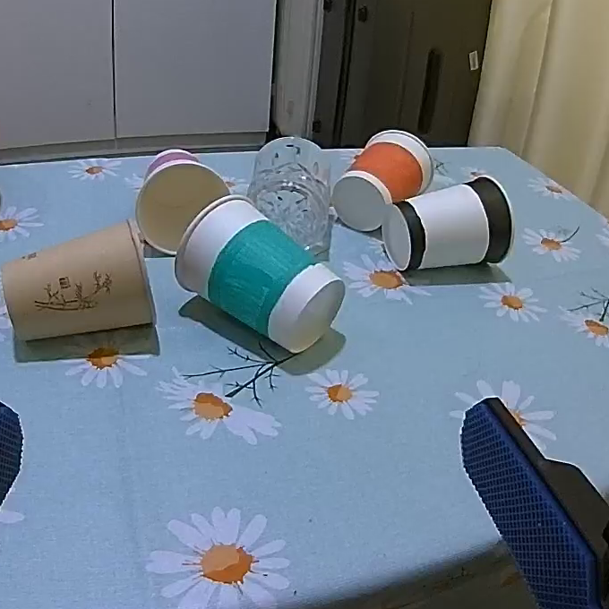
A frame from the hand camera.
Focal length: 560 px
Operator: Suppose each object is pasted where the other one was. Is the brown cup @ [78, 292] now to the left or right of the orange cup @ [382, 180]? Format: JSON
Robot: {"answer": "right"}
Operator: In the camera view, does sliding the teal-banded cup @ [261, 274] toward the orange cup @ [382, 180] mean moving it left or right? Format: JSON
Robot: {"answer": "right"}
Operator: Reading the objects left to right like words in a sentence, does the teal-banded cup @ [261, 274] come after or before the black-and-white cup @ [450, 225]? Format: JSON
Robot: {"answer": "before"}
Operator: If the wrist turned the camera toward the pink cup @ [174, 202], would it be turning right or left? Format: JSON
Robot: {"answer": "left"}
